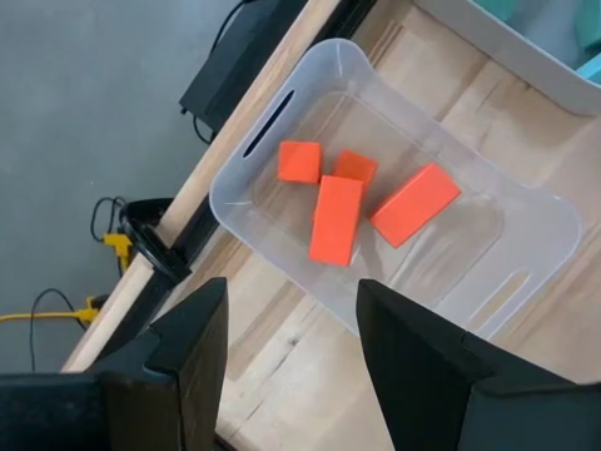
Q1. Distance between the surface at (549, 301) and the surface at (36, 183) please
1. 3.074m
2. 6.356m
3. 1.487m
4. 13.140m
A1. 3

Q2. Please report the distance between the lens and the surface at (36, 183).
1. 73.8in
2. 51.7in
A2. 2

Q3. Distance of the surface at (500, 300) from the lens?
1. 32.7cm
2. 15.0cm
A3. 1

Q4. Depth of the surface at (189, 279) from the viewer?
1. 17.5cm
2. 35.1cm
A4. 2

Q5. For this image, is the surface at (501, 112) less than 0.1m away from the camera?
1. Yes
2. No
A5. 2

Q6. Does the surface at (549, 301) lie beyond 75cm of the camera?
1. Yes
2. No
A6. 2

